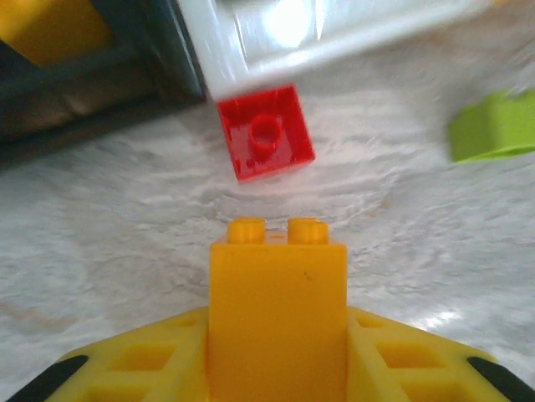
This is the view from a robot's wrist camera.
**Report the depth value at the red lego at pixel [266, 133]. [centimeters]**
Roughly 13.2 cm.

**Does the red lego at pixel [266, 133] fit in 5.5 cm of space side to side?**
yep

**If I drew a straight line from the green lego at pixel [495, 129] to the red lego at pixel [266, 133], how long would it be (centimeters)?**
Looks like 9.0 cm.

